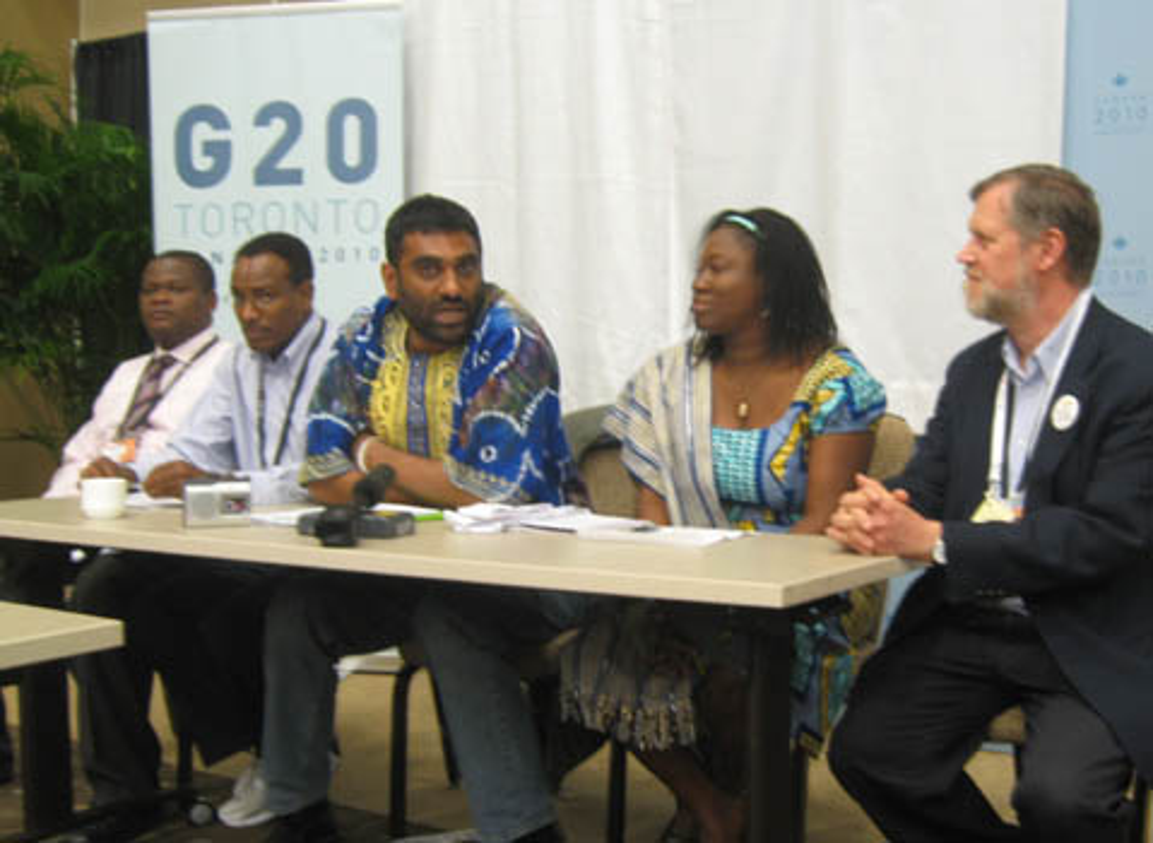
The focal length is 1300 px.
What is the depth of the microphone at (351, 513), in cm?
235.2
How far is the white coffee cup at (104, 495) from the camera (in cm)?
270.5
